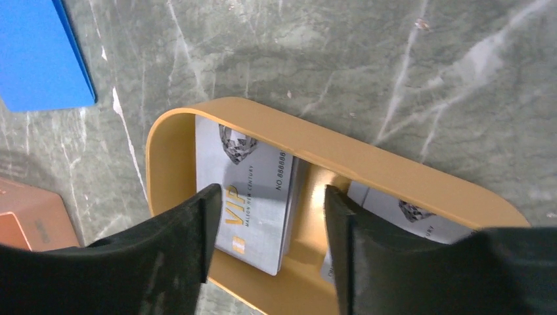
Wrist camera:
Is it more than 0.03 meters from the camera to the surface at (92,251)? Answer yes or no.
yes
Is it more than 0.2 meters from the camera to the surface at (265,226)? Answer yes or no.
no
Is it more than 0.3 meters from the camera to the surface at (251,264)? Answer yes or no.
no
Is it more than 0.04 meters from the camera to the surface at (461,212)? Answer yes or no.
yes
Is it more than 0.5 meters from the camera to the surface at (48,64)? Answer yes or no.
no
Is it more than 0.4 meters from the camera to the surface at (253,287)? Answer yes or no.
no
